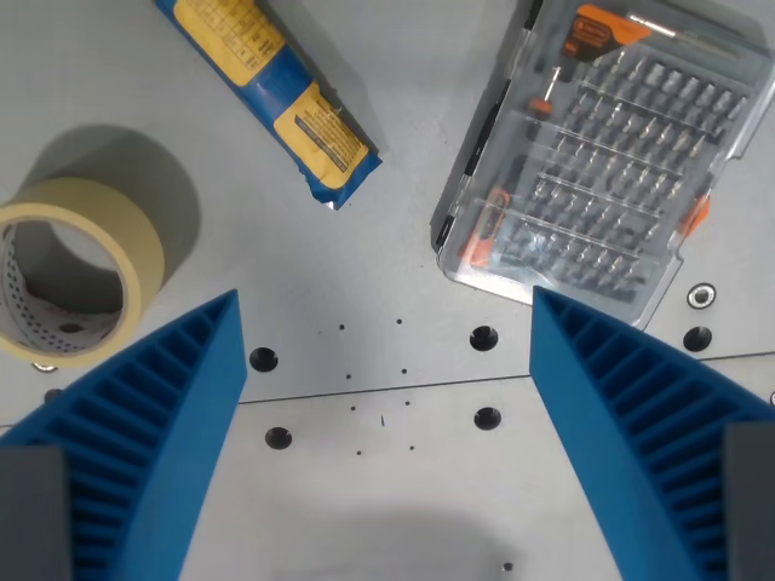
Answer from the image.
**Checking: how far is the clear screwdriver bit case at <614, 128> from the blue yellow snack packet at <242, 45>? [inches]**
7.7 inches

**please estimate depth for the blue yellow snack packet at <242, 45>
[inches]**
14.1 inches

